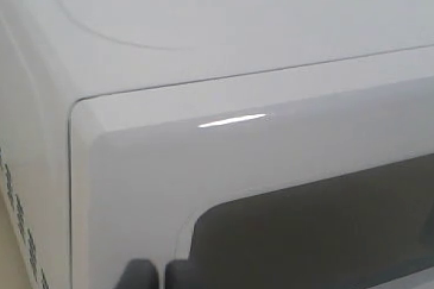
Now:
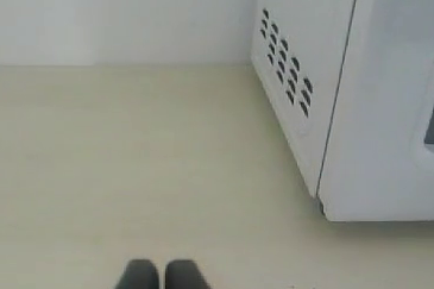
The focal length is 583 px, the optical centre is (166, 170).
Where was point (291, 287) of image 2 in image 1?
out of view
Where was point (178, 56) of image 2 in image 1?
out of view
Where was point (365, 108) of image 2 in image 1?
out of view
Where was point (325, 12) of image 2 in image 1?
[48, 218]
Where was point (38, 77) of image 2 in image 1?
out of view
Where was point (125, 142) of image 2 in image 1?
out of view
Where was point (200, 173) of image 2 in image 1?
out of view
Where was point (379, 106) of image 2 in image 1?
out of view
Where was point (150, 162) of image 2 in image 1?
out of view
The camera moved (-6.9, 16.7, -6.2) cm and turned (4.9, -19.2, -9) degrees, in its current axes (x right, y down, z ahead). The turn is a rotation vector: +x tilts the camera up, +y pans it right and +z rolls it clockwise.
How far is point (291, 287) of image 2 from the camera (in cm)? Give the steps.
Match in image 1: out of view, so can't triangulate
Depth by eye ≈ 39.5 cm
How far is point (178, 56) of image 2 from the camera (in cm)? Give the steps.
Match in image 1: out of view, so can't triangulate
Depth by eye ≈ 70.5 cm
